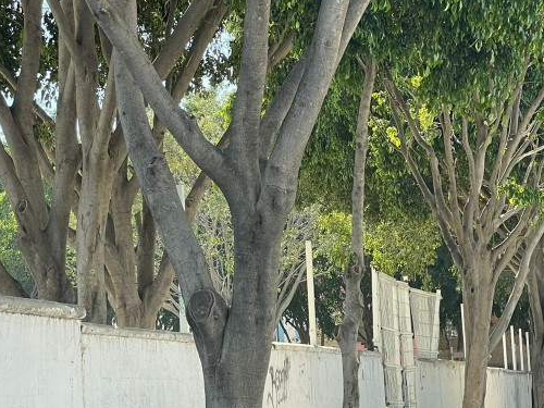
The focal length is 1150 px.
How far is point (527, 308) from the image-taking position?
3927 centimetres

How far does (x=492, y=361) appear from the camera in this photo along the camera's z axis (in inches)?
1918

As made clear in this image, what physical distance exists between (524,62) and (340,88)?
7.85 ft

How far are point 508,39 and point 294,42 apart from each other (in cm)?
219

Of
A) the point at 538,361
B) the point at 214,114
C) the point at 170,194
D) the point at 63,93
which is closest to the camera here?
the point at 170,194

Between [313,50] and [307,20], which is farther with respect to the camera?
[307,20]

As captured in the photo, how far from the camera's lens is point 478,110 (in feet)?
41.6

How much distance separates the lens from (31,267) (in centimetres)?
1249

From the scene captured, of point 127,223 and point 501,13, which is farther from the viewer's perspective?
point 127,223

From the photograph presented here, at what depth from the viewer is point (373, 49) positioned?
10791 millimetres

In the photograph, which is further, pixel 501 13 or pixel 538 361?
pixel 538 361

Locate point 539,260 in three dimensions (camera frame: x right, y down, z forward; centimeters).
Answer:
(523, 111, 2233)

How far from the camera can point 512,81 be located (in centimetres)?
1291

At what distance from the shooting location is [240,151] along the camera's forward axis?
25.1ft

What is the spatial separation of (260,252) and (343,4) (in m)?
1.84

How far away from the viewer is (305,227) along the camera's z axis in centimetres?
3323

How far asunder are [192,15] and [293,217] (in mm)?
20625

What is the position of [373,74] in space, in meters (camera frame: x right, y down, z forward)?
(0.97, -1.23, 10.95)

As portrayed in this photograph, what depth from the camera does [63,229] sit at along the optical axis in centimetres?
1261

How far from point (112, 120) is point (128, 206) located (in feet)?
9.75

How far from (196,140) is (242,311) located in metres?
1.16

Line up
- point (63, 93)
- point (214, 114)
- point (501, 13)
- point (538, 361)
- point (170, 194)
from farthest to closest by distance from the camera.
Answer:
point (214, 114)
point (538, 361)
point (63, 93)
point (501, 13)
point (170, 194)

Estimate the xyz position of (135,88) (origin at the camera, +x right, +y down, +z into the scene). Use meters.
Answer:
(-0.93, -0.79, 7.95)
